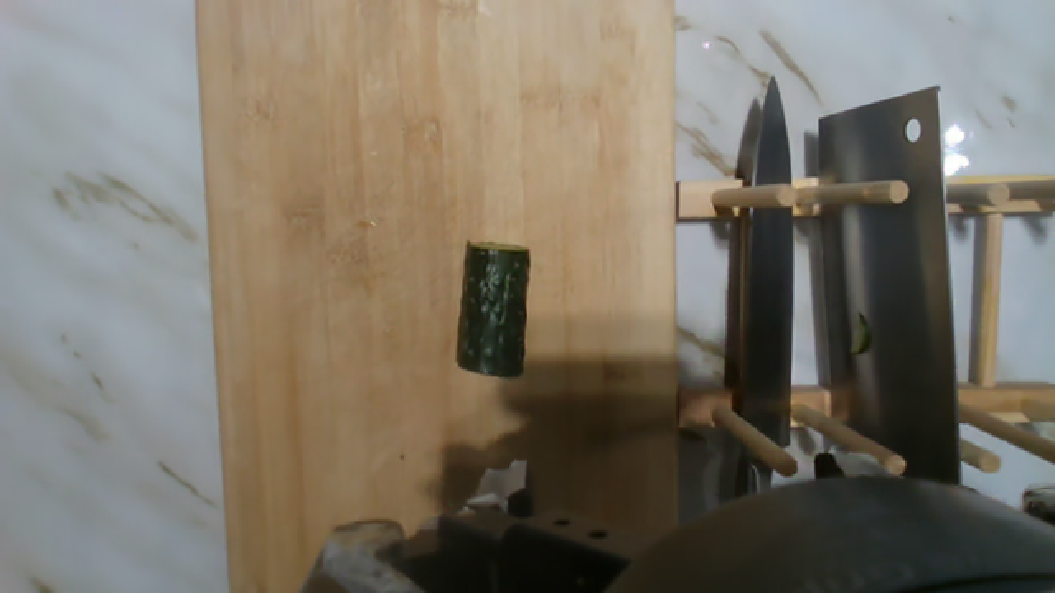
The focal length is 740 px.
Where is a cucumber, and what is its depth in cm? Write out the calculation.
Location: (492, 322)
Opposite edges: (488, 375), (499, 244)
Apparent size = √((499 - 488)² + (375 - 244)²) = 131 px
Actual size ≈ 6.2 cm
Distance from the camera = focal length · actual size / apparent size = 740 · 6.2 / 131 = 35.0 cm
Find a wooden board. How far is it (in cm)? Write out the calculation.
Location: (431, 124)
Opposite edges: (213, 297), (673, 287)
Apparent size = √((673 - 213)² + (297 - 287)²) = 460 px
Actual size ≈ 23.3 cm
Distance from the camera = focal length · actual size / apparent size = 740 · 23.3 / 460 = 37.5 cm
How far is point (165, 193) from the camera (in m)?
0.387
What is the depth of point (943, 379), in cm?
31.8
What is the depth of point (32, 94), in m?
0.379
